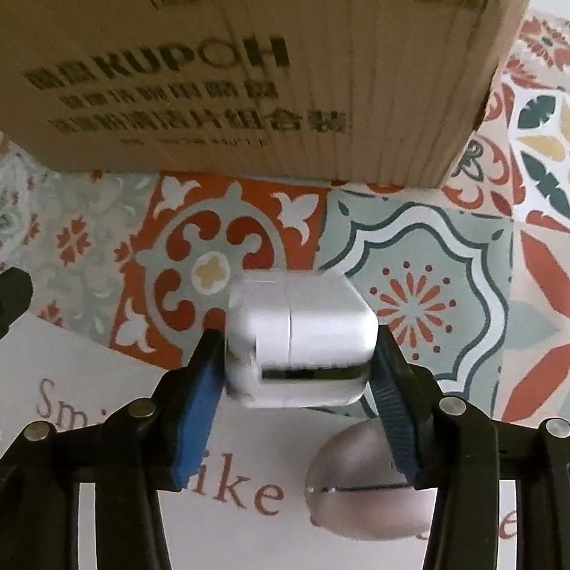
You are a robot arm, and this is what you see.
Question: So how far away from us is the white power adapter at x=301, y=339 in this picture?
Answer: I'd say 0.100 m.

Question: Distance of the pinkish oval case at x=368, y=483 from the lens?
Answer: Roughly 0.108 m.

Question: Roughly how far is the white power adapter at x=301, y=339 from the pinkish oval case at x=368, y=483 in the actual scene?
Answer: It comes to 0.063 m.

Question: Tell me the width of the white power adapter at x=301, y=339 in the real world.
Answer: 0.043 m or so.

